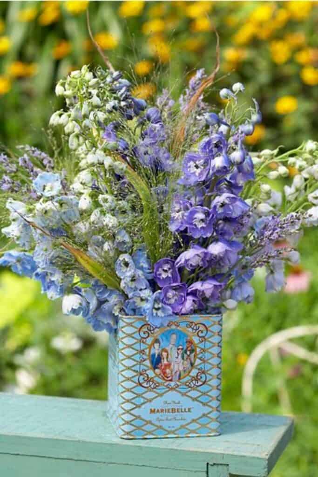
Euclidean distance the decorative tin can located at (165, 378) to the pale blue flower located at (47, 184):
26 centimeters
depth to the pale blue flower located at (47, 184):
139 centimeters
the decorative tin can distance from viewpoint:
144 centimeters
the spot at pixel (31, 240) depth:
142 centimeters
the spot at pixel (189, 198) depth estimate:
141 centimeters
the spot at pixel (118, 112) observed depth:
142 centimeters
